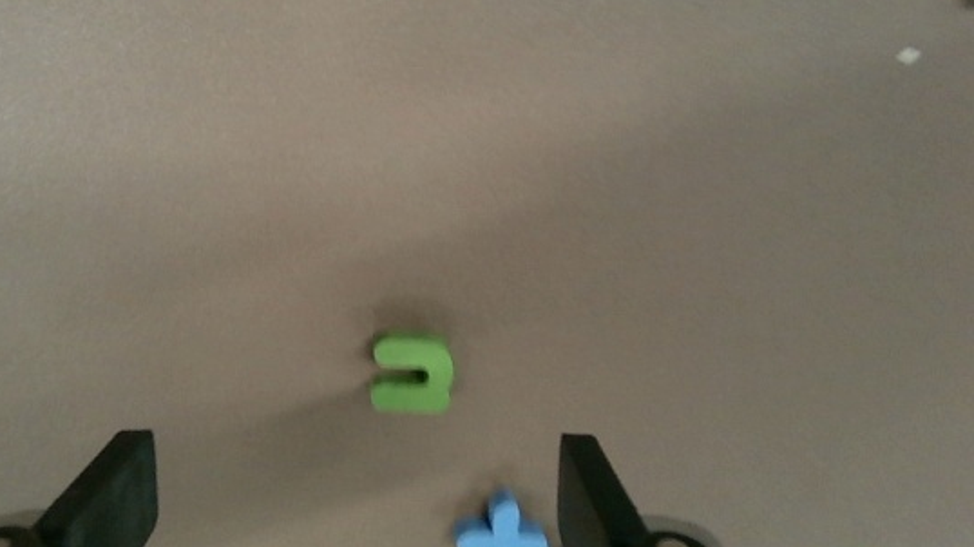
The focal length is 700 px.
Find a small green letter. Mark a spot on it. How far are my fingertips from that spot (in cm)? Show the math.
Where the fingertips would meet: pixel (356, 474), depth ≈ 16.4 cm
Small green letter: pixel (415, 377), depth ≈ 21.9 cm
Ahead = object depth - fingertip depth = 21.9 - 16.4 = 5.5 cm
Right of the fingertips ≈ 1.5 cm
Down from the fingertips ≈ -1.0 cm
Distance = √(ahead² + right² + down²) = √(5.5² + 1.5² + (-1.0)²) = 5.8 cm
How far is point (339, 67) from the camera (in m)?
0.197
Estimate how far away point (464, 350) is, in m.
0.219
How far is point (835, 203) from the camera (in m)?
0.217
